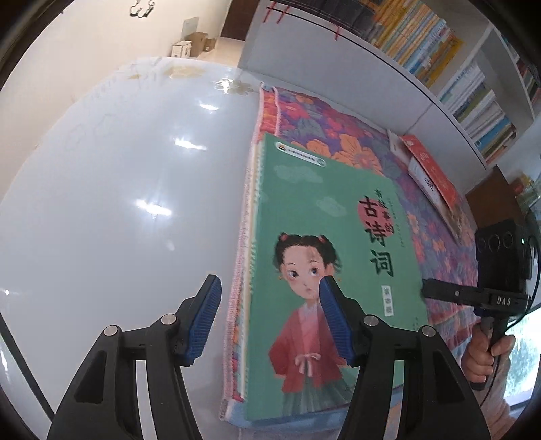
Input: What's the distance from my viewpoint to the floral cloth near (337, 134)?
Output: 312 millimetres.
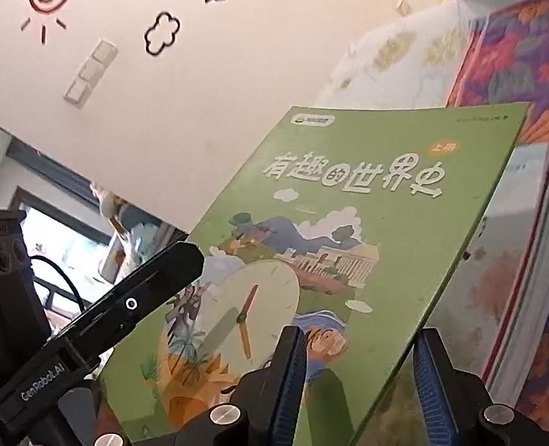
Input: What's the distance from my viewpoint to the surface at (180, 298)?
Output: 212 millimetres.
